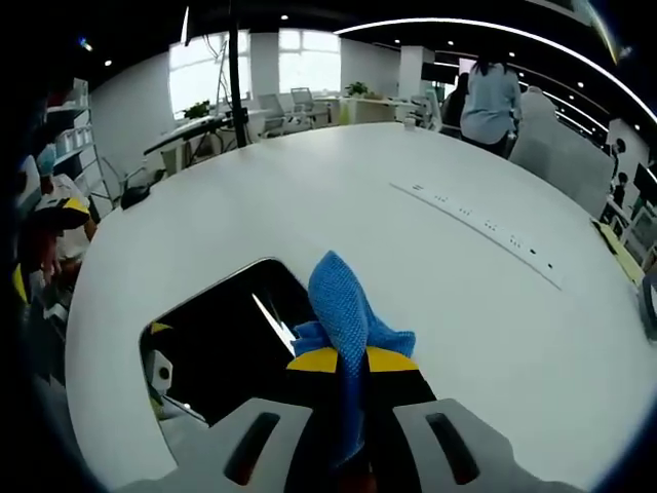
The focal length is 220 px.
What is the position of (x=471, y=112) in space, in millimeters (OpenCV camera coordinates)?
(1011, -1073, 1195)

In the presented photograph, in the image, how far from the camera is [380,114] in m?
3.378

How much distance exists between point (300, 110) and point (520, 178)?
375.3cm

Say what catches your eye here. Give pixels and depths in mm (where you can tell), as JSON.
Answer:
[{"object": "blue cloth", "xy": [347, 308], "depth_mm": 109}, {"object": "mirror", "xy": [226, 334]}]

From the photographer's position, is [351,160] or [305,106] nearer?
[351,160]

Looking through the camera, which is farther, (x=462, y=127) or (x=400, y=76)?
(x=400, y=76)

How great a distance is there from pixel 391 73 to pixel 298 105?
3.503m

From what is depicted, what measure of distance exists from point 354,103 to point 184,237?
12.229 feet

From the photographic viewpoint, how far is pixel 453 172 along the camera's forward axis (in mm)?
383

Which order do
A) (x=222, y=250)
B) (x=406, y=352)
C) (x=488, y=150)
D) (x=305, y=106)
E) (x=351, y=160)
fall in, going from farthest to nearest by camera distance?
(x=305, y=106) > (x=488, y=150) > (x=351, y=160) > (x=222, y=250) > (x=406, y=352)

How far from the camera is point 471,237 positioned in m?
0.224

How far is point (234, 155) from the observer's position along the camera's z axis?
1.564ft

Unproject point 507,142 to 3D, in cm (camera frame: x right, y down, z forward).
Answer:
(133.3, -87.1, 118.5)

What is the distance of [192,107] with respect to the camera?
1699 mm

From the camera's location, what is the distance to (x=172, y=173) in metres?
1.662

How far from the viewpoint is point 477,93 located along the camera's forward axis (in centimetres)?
105.1

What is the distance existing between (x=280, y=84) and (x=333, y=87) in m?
1.285

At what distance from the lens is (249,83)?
305.3 centimetres
